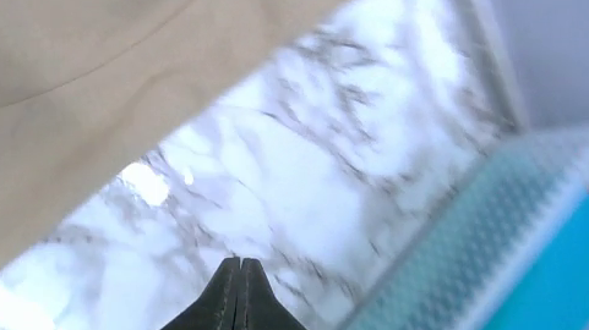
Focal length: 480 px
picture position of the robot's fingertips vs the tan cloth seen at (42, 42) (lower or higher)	Lower.
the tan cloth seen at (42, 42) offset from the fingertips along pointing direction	12.1 centimeters.
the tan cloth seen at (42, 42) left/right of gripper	Left.
